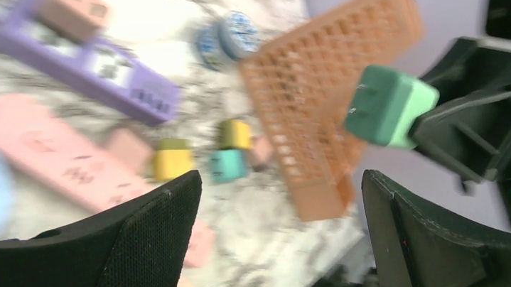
Operator: Does the purple power strip located at (91, 66) fail to be farther from the lens than the green cube located at (394, 98)? Format: JSON
Robot: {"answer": "no"}
Operator: If this photo were rotated 180 degrees, which side of the pink power strip located at (51, 152) would the green cube located at (394, 98) be on: left or right? Format: JSON
Robot: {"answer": "left"}
Operator: Which of the green cube located at (394, 98) or the purple power strip located at (91, 66) does not have the other one to its left, from the camera's view? Format: JSON
Robot: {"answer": "the purple power strip"}
Operator: Pushing the pink power strip located at (51, 152) leftward: does that bring it nearer the image centre? Format: JSON
Robot: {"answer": "no"}
Operator: When the gripper slides sideways to push the purple power strip located at (91, 66), which side of the gripper trails, right or left, from the camera's view? Format: JSON
Robot: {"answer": "right"}
